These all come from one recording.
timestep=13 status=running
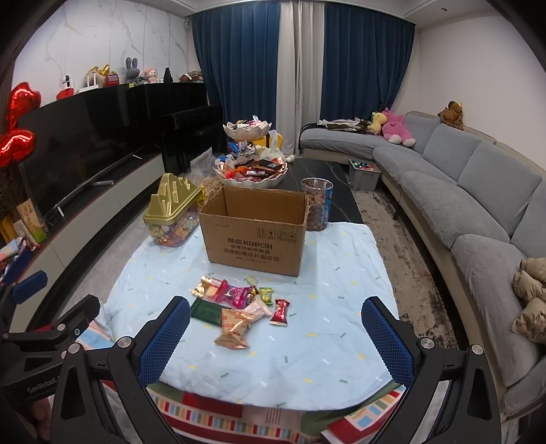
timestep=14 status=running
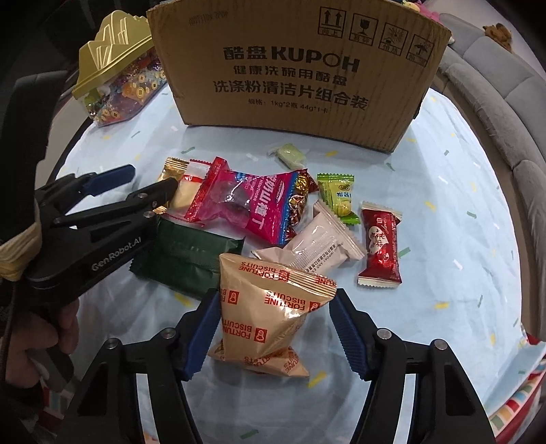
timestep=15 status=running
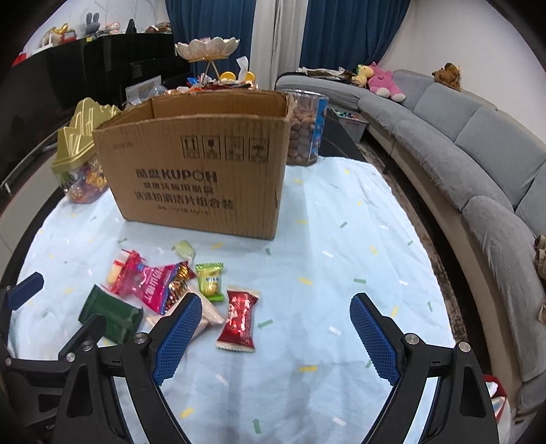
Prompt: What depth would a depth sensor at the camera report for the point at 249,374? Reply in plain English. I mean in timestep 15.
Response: 15.5cm.

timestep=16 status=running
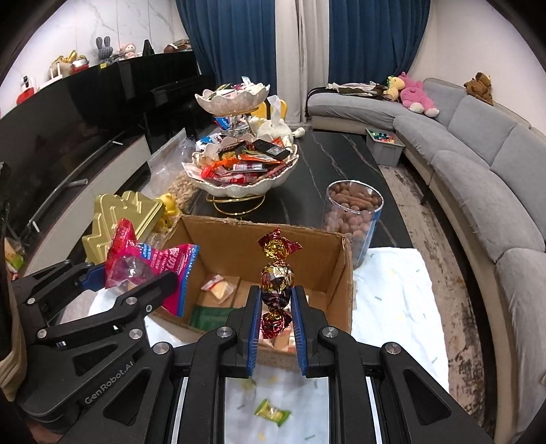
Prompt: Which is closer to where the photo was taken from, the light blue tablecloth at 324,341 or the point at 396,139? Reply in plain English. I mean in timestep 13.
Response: The light blue tablecloth at 324,341 is closer.

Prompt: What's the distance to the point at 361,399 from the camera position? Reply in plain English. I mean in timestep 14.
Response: Looks like 10.8cm.

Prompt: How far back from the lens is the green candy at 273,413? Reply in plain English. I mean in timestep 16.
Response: Approximately 21.0cm.

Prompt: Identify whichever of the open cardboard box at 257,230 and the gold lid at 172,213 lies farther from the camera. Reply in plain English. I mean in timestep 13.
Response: It's the gold lid.

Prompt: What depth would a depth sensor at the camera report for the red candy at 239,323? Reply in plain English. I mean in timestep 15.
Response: Estimated at 17.2cm.

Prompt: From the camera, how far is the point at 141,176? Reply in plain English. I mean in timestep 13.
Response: Maybe 141.4cm.

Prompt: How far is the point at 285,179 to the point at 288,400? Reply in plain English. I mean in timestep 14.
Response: Straight line: 16.0cm.

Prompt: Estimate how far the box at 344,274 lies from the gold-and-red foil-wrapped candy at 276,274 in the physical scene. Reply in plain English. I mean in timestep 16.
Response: Best guess: 14.2cm.

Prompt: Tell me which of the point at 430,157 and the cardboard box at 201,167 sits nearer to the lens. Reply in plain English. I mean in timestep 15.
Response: The cardboard box at 201,167 is the nearer one.

